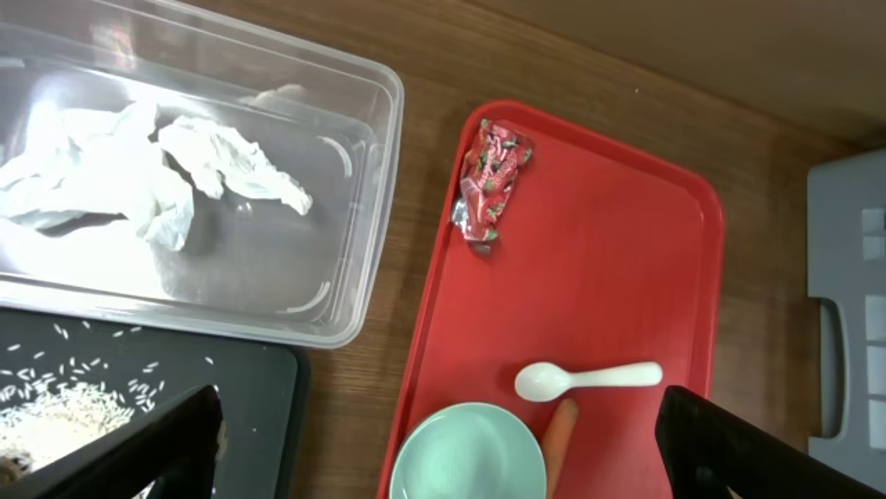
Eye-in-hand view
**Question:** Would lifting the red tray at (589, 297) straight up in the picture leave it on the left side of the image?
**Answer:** no

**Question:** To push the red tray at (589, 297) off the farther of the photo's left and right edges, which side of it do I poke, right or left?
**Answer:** right

